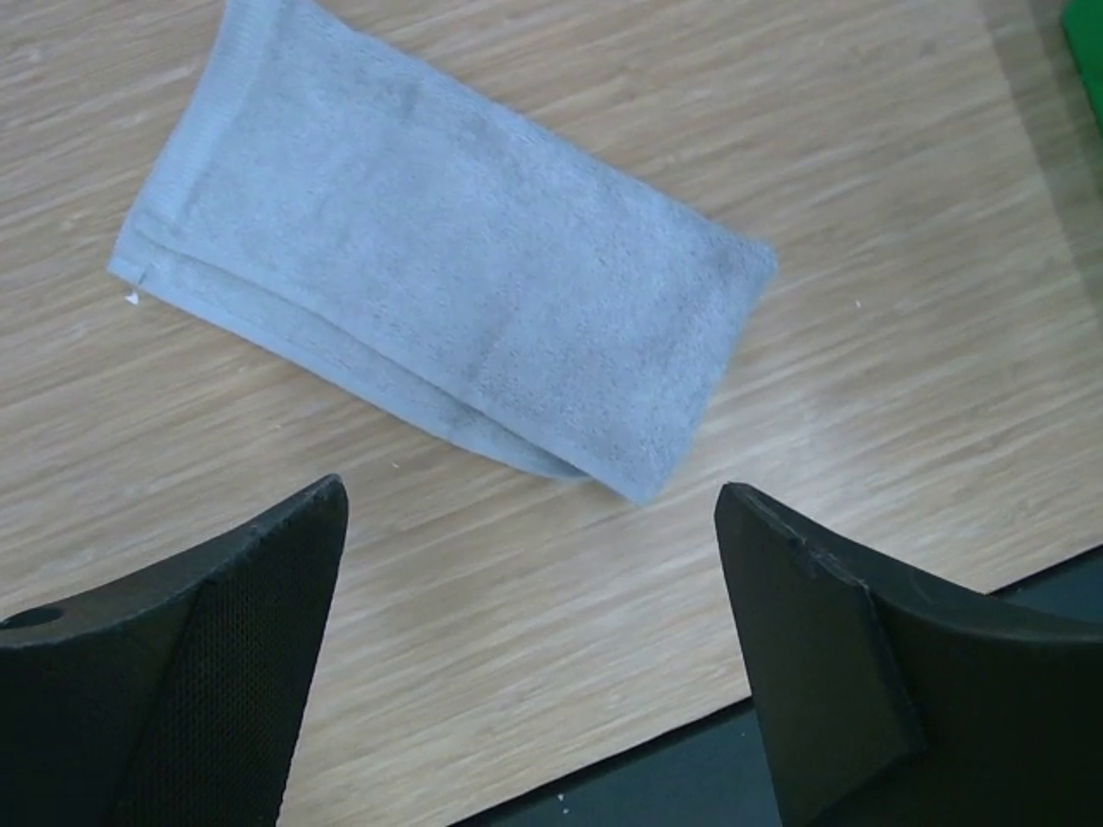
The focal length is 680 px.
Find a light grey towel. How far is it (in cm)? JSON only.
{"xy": [342, 207], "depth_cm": 27.6}
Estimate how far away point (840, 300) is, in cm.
30.8
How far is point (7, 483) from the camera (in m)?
0.285
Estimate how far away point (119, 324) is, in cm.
28.8
